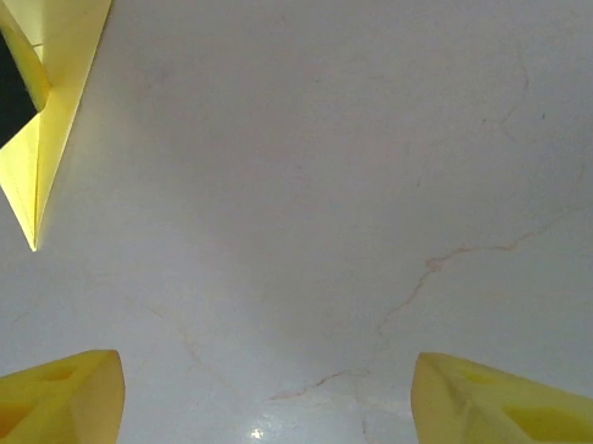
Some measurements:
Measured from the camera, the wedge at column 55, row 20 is 20.5cm away.
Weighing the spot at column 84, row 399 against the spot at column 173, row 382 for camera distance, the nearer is the spot at column 84, row 399.
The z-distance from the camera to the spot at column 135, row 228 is 20.3cm.
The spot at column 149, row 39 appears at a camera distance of 18.2cm.
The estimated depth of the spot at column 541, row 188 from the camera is 13.0cm.
